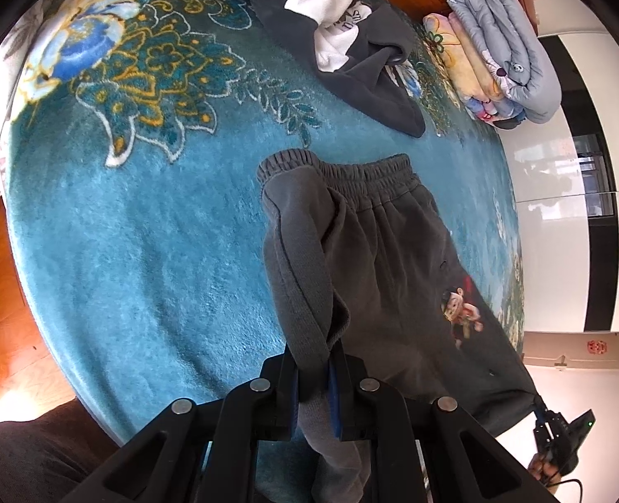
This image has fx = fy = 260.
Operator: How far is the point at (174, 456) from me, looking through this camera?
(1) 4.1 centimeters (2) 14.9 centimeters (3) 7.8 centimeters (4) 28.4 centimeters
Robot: 1
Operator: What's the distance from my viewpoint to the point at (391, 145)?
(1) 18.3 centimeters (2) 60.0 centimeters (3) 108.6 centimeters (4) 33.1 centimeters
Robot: 4
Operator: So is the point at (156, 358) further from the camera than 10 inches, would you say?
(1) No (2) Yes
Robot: 1
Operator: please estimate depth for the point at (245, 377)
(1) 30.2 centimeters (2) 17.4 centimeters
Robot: 2
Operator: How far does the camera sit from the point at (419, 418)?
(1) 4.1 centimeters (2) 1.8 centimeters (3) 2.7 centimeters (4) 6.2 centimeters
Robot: 4
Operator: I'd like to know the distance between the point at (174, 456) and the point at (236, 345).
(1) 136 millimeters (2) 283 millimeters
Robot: 1
